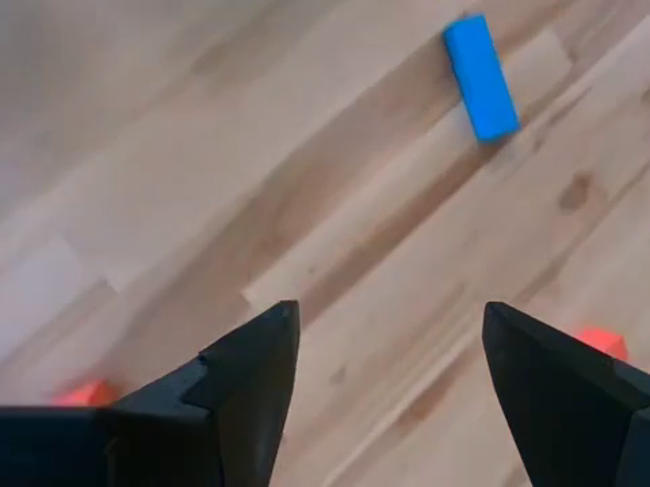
From the camera's viewpoint, the farther of the blue bar at (481, 79) and the point at (50, 62) is the blue bar at (481, 79).
The estimated depth of the point at (565, 424) from the camera is 6.9cm.
Seen from the camera, the point at (649, 452) lies at a depth of 5.1cm.
Measured from the camera, the point at (298, 376) is 27.3cm away.
Taking depth into account, the blue bar at (481, 79) and the point at (604, 60) are 11.7cm apart.
The direct distance between the point at (46, 260) and the point at (565, 424) works out to 25.2cm.
The estimated depth of the point at (46, 260) from the camera is 23.9cm.
